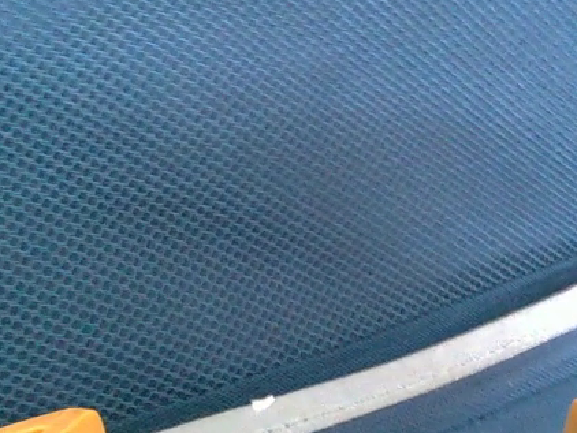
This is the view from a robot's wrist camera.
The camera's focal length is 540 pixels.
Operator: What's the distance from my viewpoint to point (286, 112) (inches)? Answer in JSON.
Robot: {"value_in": 4.7}
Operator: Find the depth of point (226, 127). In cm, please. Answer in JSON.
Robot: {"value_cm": 11.7}
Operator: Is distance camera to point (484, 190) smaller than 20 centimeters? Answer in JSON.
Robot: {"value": true}
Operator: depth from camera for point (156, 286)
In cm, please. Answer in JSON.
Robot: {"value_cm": 11.6}
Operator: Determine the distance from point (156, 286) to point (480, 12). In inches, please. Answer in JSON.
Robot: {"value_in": 4.0}
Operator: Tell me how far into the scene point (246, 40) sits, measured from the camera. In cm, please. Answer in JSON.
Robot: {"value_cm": 11.9}
